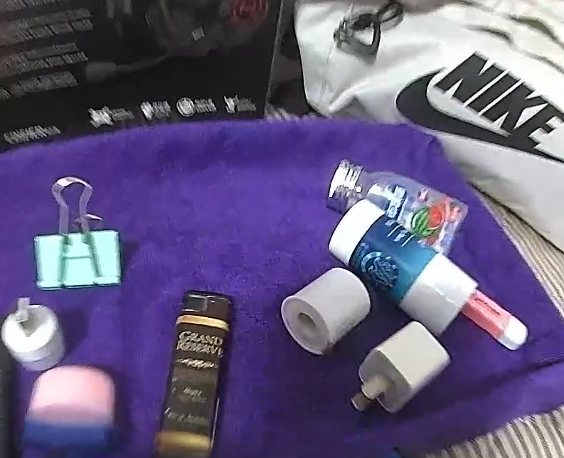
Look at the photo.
how far is it the spot at x=492, y=373 to the spot at x=418, y=397
Give it in centimeters. Just the number.
5.2

Estimate the true distance between the spot at x=134, y=220 and the spot at x=86, y=18. Give it in centimeters. Just the number.
14.1

Please estimate how far the spot at x=99, y=436 lies from the spot at x=523, y=396. Give it in centimeters. Just the number.
18.0

Estimate depth: the spot at x=86, y=18. Give it in centimeters. Just the number.
23.8

